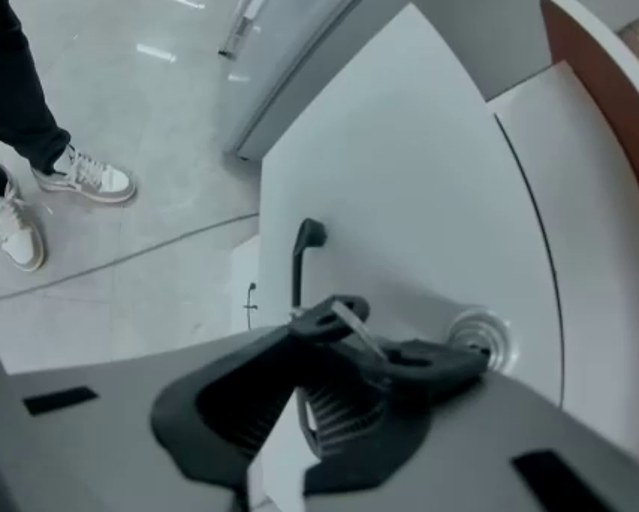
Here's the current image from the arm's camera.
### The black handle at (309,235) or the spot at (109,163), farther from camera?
Farther: the spot at (109,163)

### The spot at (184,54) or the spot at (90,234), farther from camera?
Farther: the spot at (184,54)

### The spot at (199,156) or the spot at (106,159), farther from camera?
Farther: the spot at (199,156)

